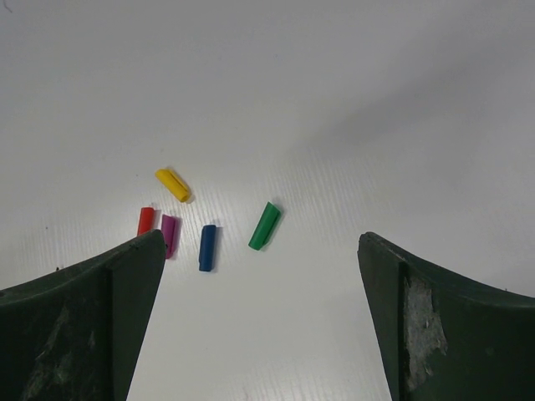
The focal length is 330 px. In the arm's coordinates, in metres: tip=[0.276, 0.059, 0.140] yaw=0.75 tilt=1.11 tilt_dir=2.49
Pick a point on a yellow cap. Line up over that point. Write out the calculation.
Yellow cap: pixel (168, 177)
Where the gripper would land: (320, 248)
Offset right in the image ≈ -0.144 m
Offset up in the image ≈ 0.068 m
Image right, in the arm's axes = (cos(yaw), sin(yaw)) = (cos(0.75), sin(0.75)) = (0.732, 0.682)
Image up, in the arm's axes = (-sin(yaw), cos(yaw)) = (-0.682, 0.732)
Move = offset right · image right + offset up · image up = -0.144 · (0.732, 0.682) + 0.068 · (-0.682, 0.732) = (-0.152, -0.048) m
Goal = tip + move = (0.276, 0.059) + (-0.152, -0.048) = (0.124, 0.011) m
Distance to move = √((-0.152)² + (-0.048)²) = 0.159 m
Lined up to begin with (within 0.02 m)? 0.159 ≥ 0.02, so no
